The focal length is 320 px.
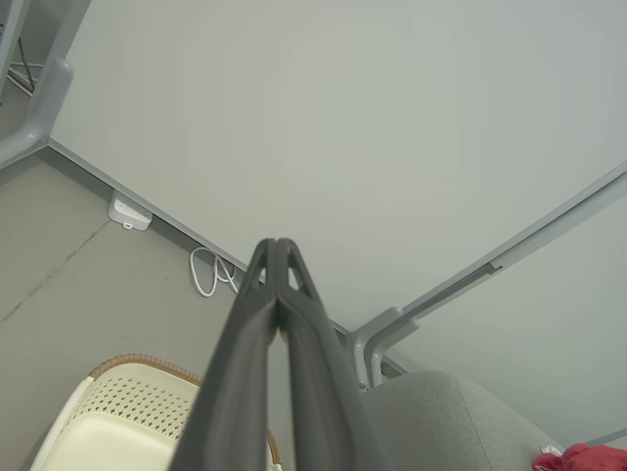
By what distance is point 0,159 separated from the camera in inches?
20.01

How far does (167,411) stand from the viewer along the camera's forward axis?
0.471m

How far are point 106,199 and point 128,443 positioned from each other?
1.736ft

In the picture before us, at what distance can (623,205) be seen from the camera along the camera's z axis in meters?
0.748

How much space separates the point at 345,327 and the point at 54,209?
0.793 meters

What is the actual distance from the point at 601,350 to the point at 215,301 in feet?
3.876

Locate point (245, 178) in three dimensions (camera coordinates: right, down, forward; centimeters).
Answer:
(-14.8, -12.5, 68.5)

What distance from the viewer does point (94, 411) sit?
1.428 ft

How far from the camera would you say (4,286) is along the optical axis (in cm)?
46.1

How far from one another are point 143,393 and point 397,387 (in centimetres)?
49.2

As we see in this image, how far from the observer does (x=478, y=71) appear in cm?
58.5

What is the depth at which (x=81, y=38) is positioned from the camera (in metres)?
0.517

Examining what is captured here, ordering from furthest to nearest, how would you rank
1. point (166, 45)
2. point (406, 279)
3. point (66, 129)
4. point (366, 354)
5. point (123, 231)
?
point (366, 354), point (406, 279), point (123, 231), point (66, 129), point (166, 45)

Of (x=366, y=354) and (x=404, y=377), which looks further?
(x=366, y=354)

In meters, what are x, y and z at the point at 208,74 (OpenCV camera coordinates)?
(-0.194, -0.301, 0.564)

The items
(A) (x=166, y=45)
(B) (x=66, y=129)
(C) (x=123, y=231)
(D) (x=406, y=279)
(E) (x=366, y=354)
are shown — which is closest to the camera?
(A) (x=166, y=45)

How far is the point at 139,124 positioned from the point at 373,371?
0.890 metres

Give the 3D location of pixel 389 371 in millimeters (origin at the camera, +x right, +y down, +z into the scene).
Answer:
(254, 454, 1101)

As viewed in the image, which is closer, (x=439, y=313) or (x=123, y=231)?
(x=123, y=231)

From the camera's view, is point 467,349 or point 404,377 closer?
point 404,377

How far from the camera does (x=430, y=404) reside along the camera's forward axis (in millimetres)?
608

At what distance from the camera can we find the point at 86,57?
53.5 cm

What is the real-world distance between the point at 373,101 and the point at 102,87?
1.720 ft
